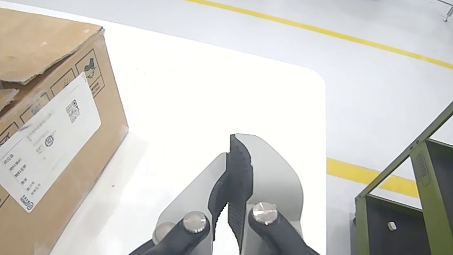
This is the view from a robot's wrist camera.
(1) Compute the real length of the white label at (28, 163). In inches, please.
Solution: It's 4.8 in long.
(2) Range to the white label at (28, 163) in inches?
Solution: Estimated at 8.8 in.
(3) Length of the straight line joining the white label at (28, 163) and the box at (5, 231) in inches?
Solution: The distance is about 2.4 in.
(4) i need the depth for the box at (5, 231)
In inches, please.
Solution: It's about 8.4 in away.
